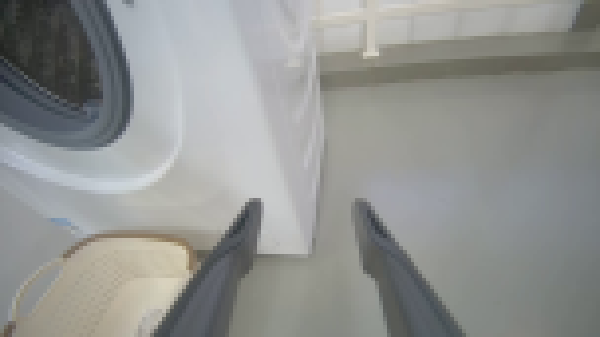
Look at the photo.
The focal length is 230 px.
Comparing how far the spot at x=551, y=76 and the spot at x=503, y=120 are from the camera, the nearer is the spot at x=503, y=120.
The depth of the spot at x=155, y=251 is 413 mm.
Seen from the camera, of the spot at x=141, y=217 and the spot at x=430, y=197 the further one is the spot at x=430, y=197.
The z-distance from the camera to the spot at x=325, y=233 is 472 mm.
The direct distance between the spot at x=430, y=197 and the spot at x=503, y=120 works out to 371 mm.
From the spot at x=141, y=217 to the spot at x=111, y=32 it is 317 mm.
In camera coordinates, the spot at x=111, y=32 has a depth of 201 mm.
